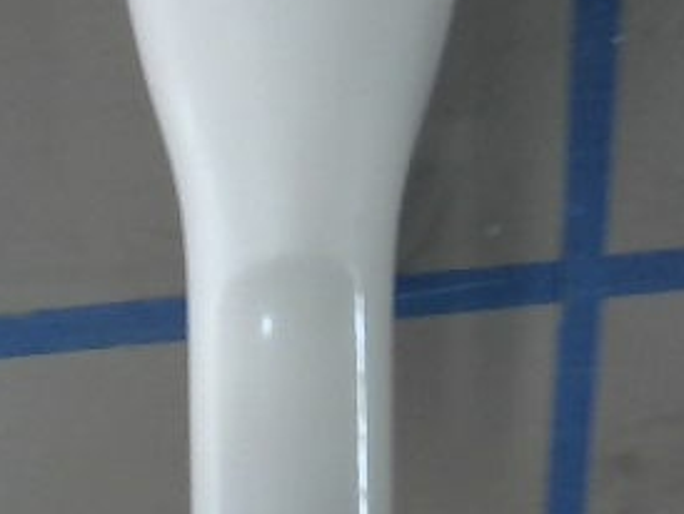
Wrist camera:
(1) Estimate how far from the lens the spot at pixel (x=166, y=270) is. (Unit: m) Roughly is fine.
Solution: around 0.23 m
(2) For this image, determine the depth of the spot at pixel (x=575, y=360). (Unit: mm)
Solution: around 261 mm
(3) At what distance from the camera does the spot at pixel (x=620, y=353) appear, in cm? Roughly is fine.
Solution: around 26 cm
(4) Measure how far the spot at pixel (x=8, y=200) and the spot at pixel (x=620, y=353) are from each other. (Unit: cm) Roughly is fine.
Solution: around 14 cm
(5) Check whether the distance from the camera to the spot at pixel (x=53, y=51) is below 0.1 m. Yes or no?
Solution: no
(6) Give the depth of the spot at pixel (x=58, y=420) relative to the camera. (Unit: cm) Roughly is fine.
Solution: around 24 cm
